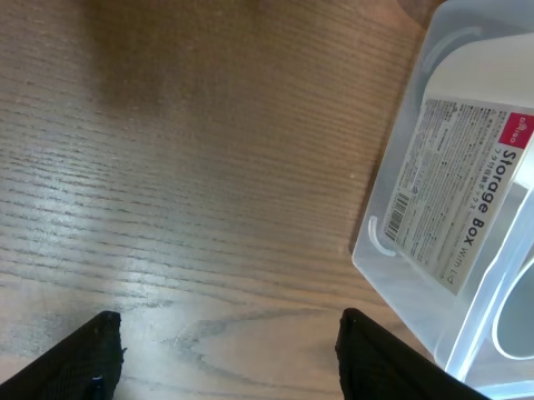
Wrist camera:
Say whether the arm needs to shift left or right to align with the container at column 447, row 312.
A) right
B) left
A
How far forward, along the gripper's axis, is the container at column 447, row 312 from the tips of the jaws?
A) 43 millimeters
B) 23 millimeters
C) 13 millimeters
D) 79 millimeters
A
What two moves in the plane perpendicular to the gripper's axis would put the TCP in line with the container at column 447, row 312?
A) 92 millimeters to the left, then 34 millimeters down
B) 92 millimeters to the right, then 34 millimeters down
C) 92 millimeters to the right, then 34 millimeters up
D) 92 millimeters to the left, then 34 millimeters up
B
